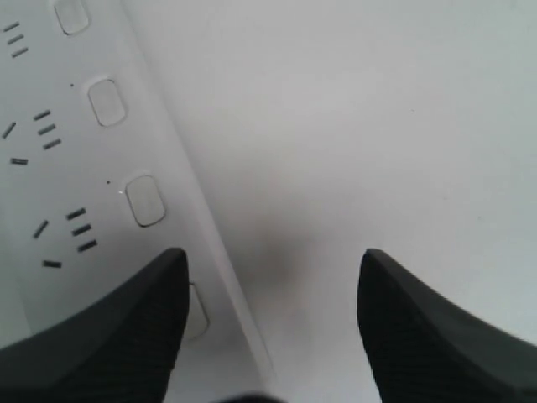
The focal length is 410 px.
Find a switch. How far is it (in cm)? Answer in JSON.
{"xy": [143, 192], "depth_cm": 15.4}
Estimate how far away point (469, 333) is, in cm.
7.4
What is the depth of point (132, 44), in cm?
17.7
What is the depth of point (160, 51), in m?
0.19
